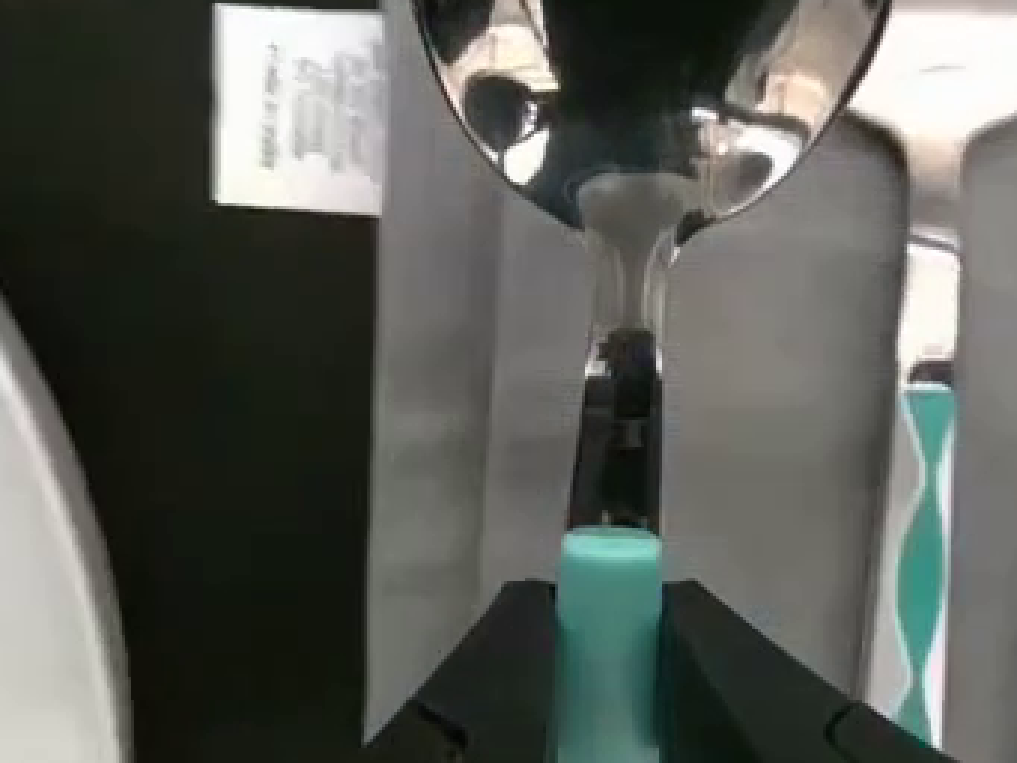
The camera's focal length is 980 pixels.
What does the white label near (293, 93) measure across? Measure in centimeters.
2.3 centimeters.
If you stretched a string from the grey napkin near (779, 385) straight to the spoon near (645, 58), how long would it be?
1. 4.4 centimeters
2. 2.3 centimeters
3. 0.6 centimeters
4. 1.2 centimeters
1
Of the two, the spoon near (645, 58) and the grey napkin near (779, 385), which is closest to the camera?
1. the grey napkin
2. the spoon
2
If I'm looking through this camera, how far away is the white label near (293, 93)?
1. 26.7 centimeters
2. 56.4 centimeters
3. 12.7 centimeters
3
